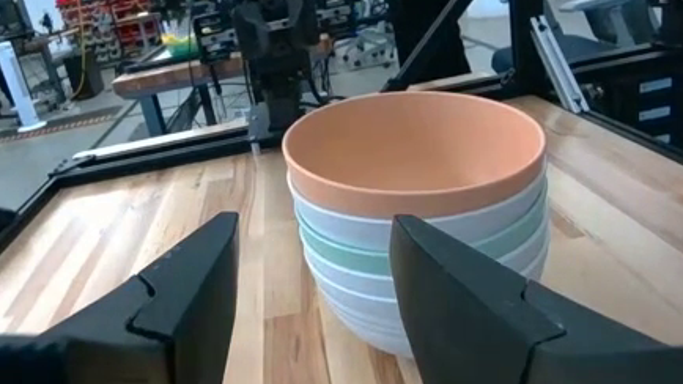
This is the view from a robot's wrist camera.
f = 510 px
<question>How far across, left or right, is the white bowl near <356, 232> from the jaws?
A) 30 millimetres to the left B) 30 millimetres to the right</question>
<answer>B</answer>
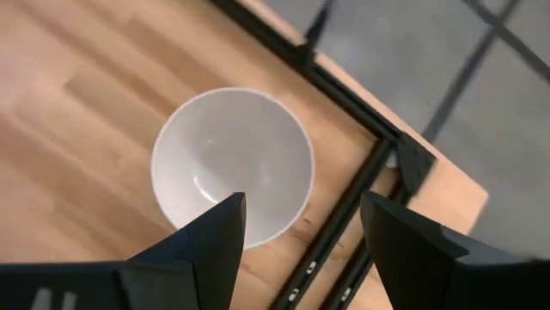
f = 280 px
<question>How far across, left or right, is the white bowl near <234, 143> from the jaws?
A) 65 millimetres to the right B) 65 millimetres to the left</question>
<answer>B</answer>
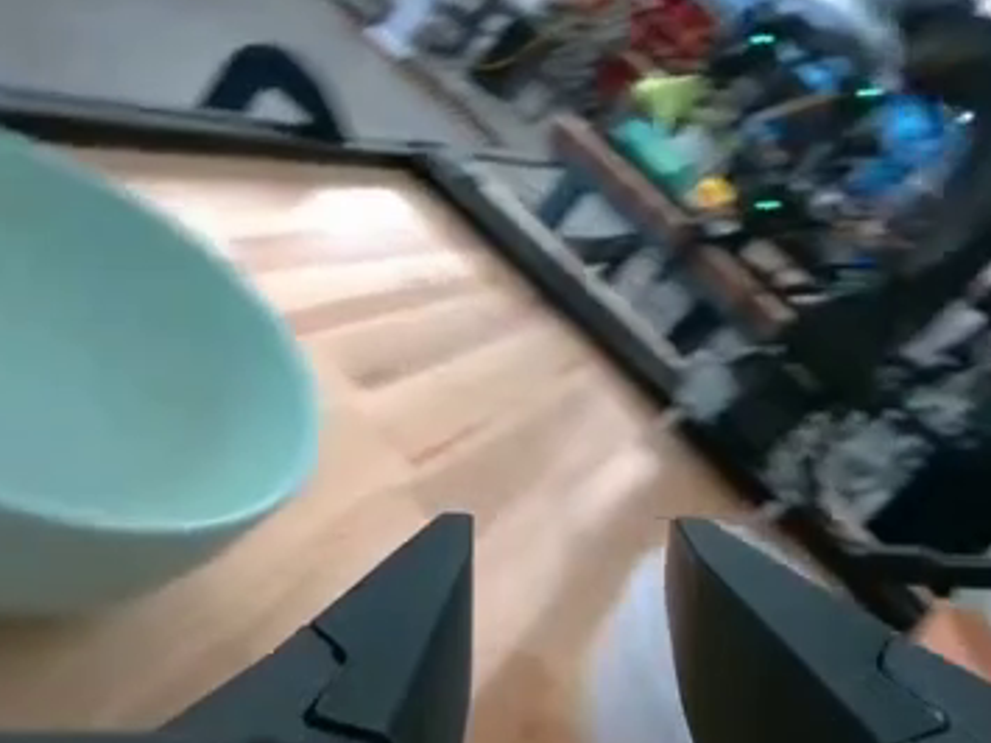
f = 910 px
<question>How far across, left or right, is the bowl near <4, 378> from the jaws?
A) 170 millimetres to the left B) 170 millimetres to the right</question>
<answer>A</answer>
